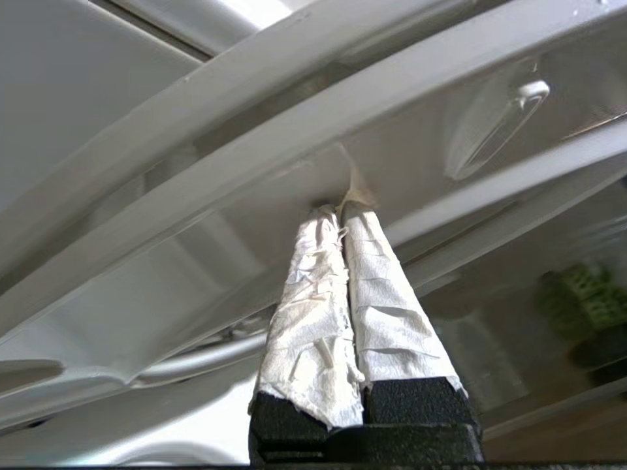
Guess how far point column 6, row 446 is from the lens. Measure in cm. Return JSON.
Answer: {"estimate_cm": 29.5}
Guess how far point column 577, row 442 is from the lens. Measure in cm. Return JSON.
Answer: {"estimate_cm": 146.7}
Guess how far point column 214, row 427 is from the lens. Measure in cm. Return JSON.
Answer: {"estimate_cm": 44.3}
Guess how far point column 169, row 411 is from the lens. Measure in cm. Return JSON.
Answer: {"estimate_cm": 41.4}
